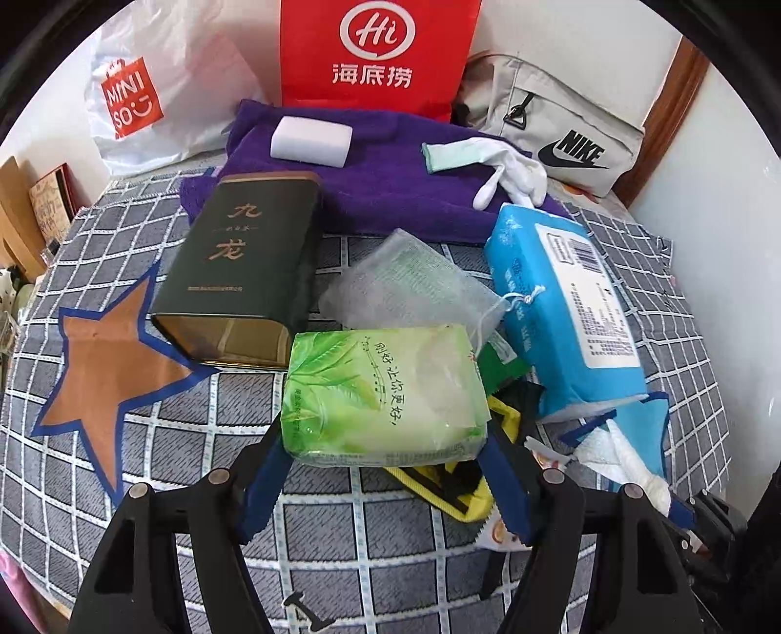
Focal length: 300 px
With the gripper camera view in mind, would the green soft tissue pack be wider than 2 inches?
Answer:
Yes
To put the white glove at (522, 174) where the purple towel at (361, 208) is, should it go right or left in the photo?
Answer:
Left
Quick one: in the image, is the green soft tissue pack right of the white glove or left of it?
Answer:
Left
